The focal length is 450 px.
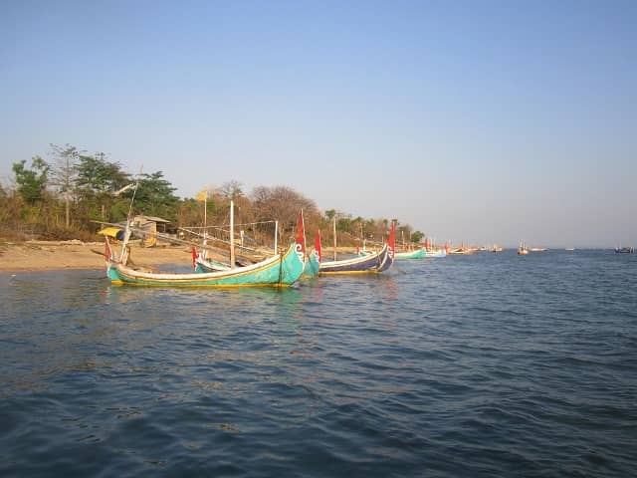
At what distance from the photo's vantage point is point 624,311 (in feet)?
62.7

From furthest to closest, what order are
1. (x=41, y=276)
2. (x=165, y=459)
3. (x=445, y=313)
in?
(x=41, y=276)
(x=445, y=313)
(x=165, y=459)

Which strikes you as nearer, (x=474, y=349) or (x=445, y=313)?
(x=474, y=349)

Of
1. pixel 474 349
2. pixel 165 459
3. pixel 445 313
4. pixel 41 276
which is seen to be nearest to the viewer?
pixel 165 459

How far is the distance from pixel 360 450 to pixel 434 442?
1060mm

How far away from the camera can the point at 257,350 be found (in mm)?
11195

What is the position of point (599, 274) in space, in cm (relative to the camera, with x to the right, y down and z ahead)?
(2787, 350, 4506)

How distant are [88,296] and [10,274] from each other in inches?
416

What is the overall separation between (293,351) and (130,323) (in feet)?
20.0

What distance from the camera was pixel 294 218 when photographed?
254 ft

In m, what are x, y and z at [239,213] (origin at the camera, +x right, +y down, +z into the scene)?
(-11.31, -3.63, 65.00)

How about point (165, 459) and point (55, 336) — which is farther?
point (55, 336)

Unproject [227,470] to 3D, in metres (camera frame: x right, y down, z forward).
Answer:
(-1.05, 2.68, 5.26)

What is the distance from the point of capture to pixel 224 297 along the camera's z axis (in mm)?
21141

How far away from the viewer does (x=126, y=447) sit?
5777mm

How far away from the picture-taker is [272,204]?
7631cm

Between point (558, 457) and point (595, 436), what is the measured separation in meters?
1.14

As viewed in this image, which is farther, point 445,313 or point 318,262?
point 318,262

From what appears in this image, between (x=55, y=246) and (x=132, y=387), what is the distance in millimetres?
34917

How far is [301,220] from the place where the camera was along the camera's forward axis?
952 inches

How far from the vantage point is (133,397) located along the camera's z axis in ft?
24.9

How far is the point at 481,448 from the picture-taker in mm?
5973

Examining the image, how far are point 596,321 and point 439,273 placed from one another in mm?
28006
